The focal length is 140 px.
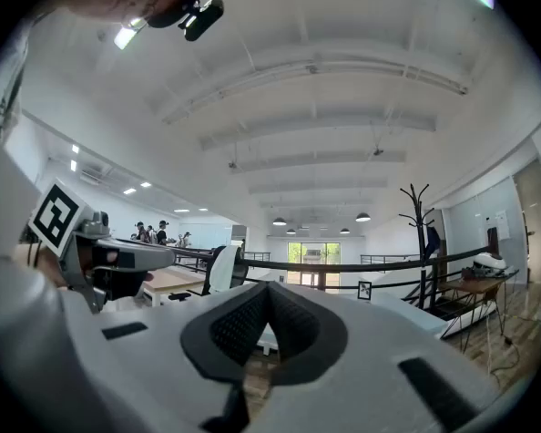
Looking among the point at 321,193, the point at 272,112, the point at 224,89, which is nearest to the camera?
the point at 224,89

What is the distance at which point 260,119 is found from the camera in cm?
252.6

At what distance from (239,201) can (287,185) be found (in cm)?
196.6

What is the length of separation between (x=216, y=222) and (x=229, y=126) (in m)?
4.77

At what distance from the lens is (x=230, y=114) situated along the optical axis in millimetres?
2346

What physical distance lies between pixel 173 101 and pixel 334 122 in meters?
3.06

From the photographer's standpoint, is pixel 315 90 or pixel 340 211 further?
pixel 340 211

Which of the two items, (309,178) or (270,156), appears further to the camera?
(309,178)

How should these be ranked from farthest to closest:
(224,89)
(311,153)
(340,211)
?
(340,211) → (311,153) → (224,89)

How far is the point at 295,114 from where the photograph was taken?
2.35 meters

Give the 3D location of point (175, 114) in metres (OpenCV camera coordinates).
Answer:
(-1.848, -1.985, 1.952)

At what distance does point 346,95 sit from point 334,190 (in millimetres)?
3638

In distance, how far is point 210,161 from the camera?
364.8 centimetres

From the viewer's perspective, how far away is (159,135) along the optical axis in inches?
86.58

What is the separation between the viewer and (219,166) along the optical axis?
13.074 feet

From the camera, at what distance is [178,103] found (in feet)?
5.70

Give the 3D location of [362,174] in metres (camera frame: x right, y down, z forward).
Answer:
(3.092, -1.386, 3.980)

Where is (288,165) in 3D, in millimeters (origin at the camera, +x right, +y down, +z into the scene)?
(531, -1514, 3900)

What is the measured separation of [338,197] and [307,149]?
282.5cm

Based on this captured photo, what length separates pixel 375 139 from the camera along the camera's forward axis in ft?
8.51

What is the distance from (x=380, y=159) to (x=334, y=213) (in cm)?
369.7

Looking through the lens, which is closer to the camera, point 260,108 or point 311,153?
point 260,108

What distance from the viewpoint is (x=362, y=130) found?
7.965 ft
